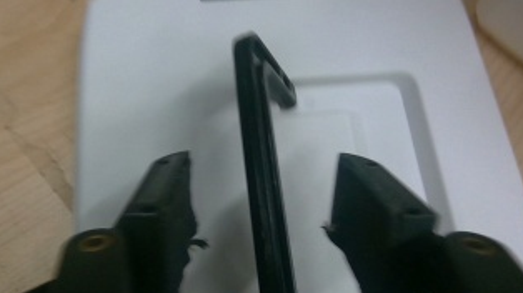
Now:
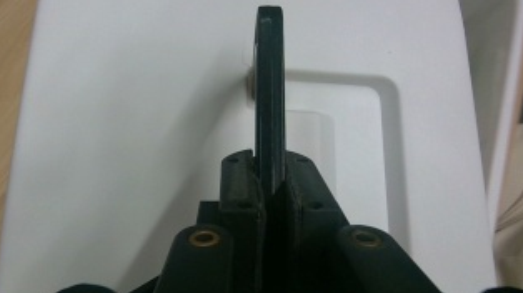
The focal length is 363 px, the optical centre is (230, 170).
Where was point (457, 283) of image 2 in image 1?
out of view
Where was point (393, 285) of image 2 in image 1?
on the gripper
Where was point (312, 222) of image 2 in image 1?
on the gripper
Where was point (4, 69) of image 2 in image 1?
out of view
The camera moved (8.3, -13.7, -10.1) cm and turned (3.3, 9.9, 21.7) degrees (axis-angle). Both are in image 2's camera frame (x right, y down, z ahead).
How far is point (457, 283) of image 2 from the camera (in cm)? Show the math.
Same point in image 1: out of view, so can't triangulate
Depth ~ 15.1 cm
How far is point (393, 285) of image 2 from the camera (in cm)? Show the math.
Same point in image 1: it moves with the camera, so can't triangulate
Depth ~ 5.9 cm
